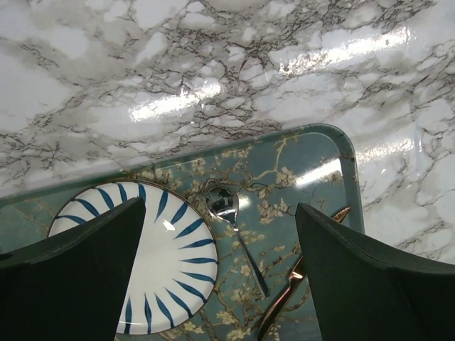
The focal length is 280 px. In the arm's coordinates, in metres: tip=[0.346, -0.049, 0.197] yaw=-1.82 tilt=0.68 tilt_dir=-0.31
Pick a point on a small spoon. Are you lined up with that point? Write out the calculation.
Small spoon: at (226, 206)
Where the gripper would land if lowered vertically: (216, 159)
Offset right in the image ≈ 0.010 m
Offset up in the image ≈ -0.049 m
Image right, in the arm's axes = (cos(yaw), sin(yaw)) = (cos(-1.82), sin(-1.82)) = (-0.247, -0.969)
Image up, in the arm's axes = (-sin(yaw), cos(yaw)) = (0.969, -0.247)
Move = offset right × image right + offset up × image up = 0.010 × (-0.247, -0.969) + (-0.049) × (0.969, -0.247) = (-0.050, 0.002) m
New position = tip + move = (0.346, -0.049) + (-0.050, 0.002) = (0.296, -0.047) m
Distance to move = √((-0.050)² + 0.002²) = 0.050 m
Lined up (within 0.02 m)? 0.050 ≥ 0.02, so no
